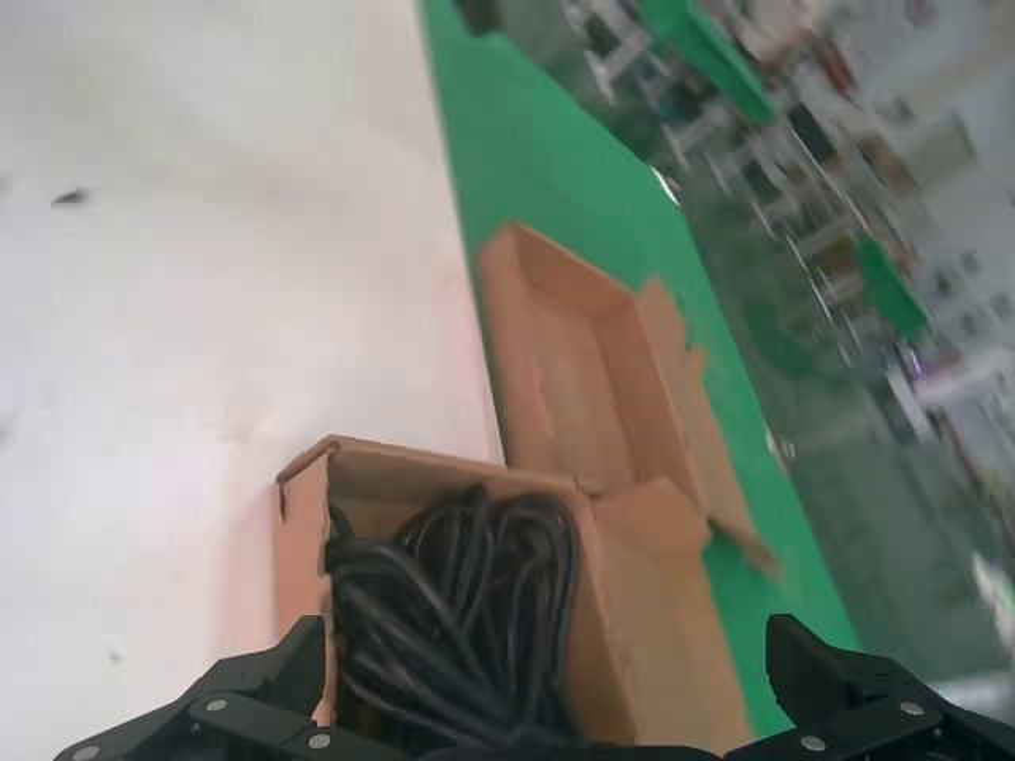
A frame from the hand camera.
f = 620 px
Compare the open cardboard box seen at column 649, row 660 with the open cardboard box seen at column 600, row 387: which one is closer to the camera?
That would be the open cardboard box seen at column 649, row 660.
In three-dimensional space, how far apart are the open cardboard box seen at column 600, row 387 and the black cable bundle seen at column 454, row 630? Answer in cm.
The distance is about 36.8 cm.
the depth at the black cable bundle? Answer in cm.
Around 25.5 cm.
